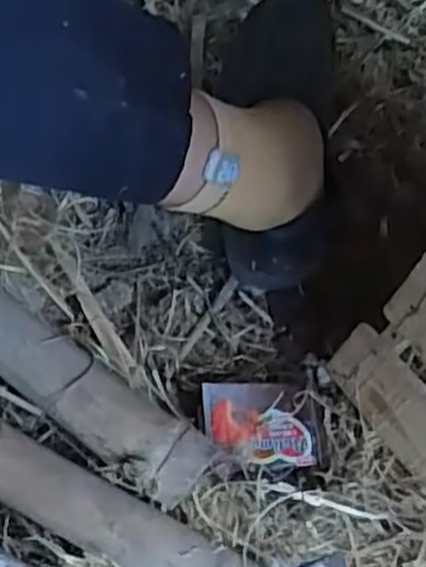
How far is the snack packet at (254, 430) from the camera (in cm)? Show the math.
Edges: (204, 425), (318, 425)
Actual size ≈ 8.5 cm
Apparent size = 318 - 204 = 114 px
Focal length ≈ 750 px
Distance from the camera = focal length * actual size / apparent size = 750 * 8.5 / 114 = 55.9 cm
